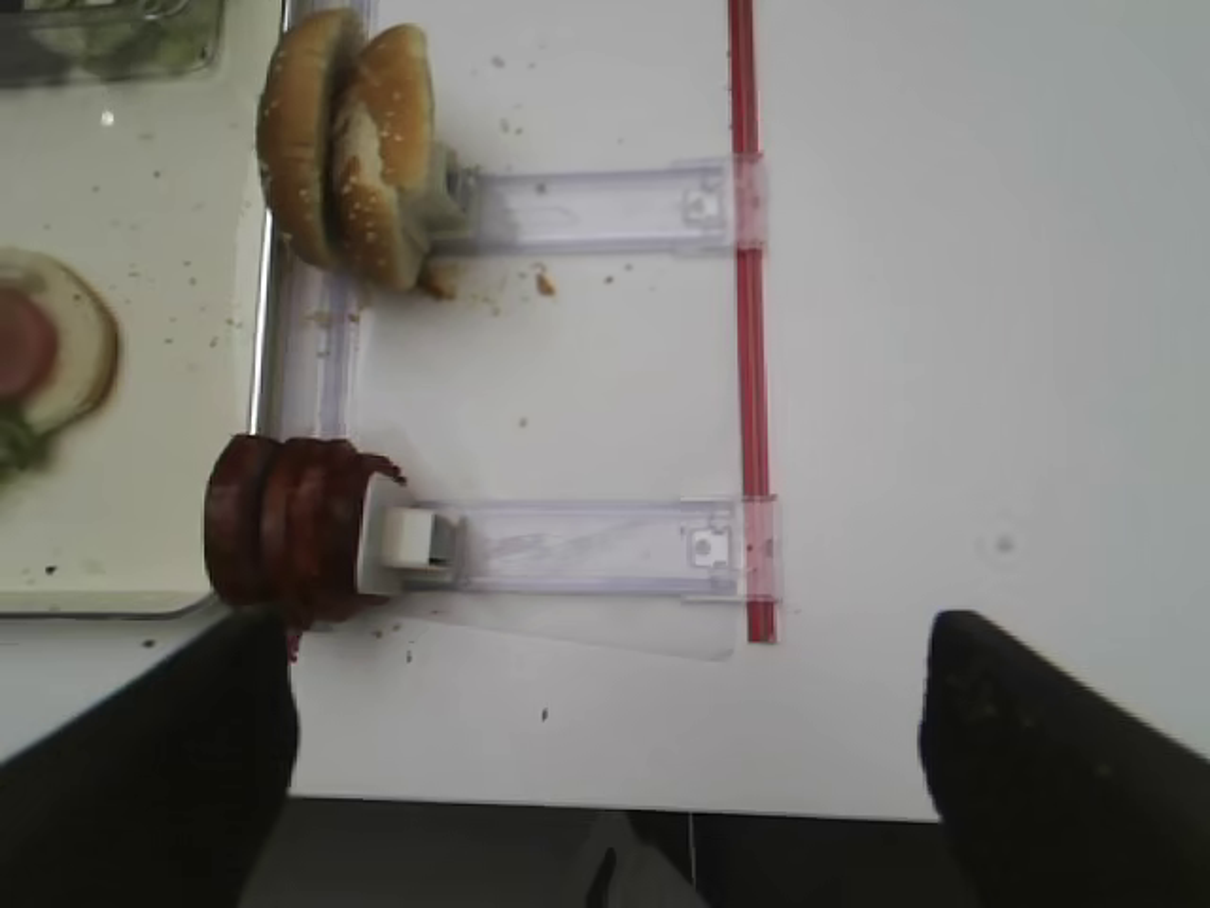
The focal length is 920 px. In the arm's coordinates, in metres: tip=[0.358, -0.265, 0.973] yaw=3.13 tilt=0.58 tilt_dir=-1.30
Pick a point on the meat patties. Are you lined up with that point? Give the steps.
Meat patties: at (286, 524)
Spot straight below the gripper: (711, 625)
Gap right in the picture ≈ -0.127 m
Gap up in the picture ≈ 0.031 m
Picture right, in the arm's axes = (cos(yaw), sin(yaw)) = (cos(3.13), sin(3.13)) = (-1.000, 0.012)
Picture up, in the arm's axes = (-sin(yaw), cos(yaw)) = (-0.012, -1.000)
Move = gap right · picture right + gap up · picture up = -0.127 · (-1.000, 0.012) + 0.031 · (-0.012, -1.000) = (0.127, -0.033) m
New position = tip + move = (0.358, -0.265) + (0.127, -0.033) = (0.485, -0.298) m
Length of the move = √(0.127² + (-0.033)²) = 0.131 m
Lined up (within 0.02 m)? 0.131 ≥ 0.02, so no
